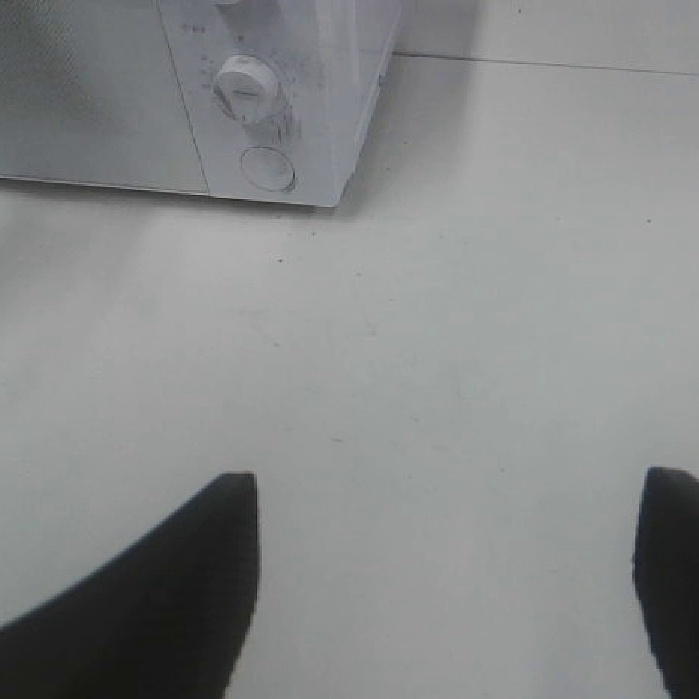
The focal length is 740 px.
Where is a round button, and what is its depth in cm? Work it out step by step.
Position in the image: (267, 168)
Endpoints: (243, 169), (294, 169)
Apparent size = 294 - 243 = 51 px
True size ≈ 3.5 cm
Distance = focal length * true size / apparent size = 740 * 3.5 / 51 = 50.8 cm
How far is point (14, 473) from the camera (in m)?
0.403
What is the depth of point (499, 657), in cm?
34.3
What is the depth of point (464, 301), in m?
0.492
